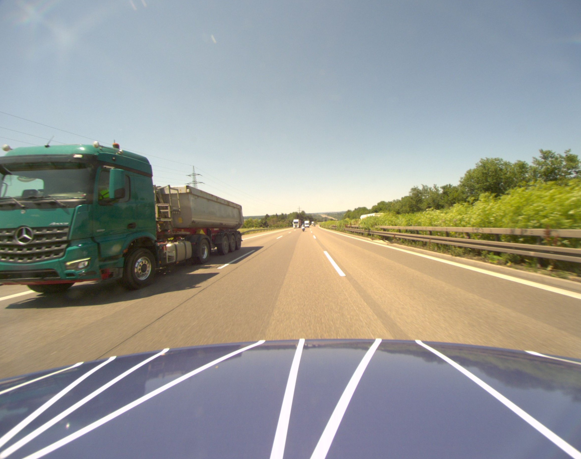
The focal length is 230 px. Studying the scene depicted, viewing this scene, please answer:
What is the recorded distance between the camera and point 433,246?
10.3 metres

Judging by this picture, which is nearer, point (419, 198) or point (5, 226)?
point (5, 226)

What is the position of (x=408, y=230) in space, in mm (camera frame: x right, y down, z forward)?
(7101, 69, 13146)

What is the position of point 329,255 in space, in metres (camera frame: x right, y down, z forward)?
(2.05, 1.32, 11.43)

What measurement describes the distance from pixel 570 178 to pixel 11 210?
46.5 metres

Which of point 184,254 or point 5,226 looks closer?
point 5,226

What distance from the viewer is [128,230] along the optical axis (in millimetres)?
5875

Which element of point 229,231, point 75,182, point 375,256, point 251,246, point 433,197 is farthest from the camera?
point 433,197

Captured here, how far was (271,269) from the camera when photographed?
8.67 metres

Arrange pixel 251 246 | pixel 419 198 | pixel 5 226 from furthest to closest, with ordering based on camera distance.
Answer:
pixel 419 198, pixel 251 246, pixel 5 226

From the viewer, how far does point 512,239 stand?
6570mm

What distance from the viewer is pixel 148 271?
250 inches

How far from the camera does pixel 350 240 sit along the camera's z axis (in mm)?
20722

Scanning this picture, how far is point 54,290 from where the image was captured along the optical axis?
6115 millimetres

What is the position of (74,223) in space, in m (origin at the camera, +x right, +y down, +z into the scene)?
(-4.37, -0.13, 4.86)

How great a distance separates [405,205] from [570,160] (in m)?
51.7

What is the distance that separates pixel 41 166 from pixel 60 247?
74.2 inches

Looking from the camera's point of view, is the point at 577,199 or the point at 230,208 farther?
the point at 230,208

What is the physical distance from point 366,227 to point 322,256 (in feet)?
36.8

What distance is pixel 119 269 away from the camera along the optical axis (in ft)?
18.2

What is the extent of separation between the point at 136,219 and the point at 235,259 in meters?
5.77

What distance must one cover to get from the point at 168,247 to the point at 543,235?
1151 centimetres

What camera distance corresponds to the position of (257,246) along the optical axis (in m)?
18.3
